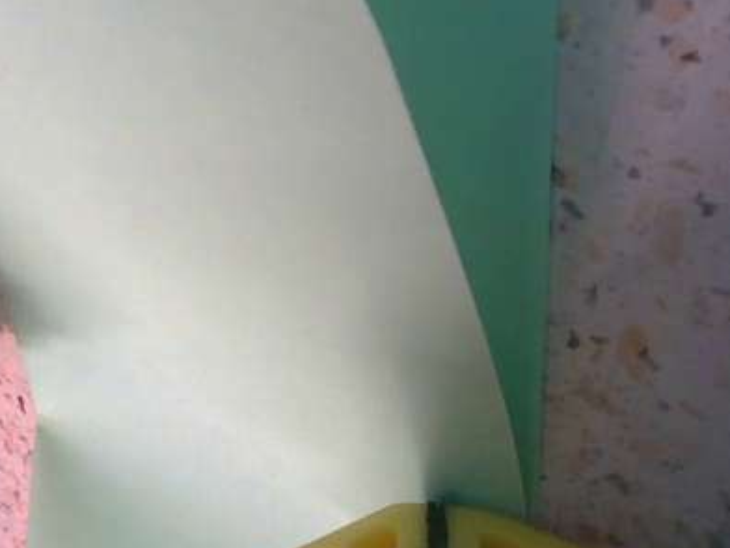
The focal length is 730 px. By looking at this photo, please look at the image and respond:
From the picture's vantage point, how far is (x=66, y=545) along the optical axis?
153 mm

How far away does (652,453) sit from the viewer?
7.3 cm

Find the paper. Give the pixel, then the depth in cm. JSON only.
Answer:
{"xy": [170, 191], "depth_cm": 10.3}

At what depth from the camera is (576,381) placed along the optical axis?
0.08m

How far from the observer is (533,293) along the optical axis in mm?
76

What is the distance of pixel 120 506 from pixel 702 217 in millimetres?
114

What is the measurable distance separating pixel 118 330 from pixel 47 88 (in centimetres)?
3.8

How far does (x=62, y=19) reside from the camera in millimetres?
107

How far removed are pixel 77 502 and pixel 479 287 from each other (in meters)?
0.10

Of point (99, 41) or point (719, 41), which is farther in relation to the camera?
point (99, 41)

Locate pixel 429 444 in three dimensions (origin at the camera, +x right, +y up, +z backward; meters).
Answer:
(0.008, -0.021, -0.089)

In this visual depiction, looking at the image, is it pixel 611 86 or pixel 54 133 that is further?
pixel 54 133

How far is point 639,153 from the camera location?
0.07 metres

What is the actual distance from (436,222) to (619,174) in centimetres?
2.1

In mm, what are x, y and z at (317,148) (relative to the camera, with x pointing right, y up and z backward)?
(-5, 15, -86)

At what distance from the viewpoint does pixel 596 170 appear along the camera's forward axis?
0.07m

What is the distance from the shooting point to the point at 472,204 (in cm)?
7.7

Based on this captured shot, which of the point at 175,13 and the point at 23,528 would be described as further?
the point at 23,528
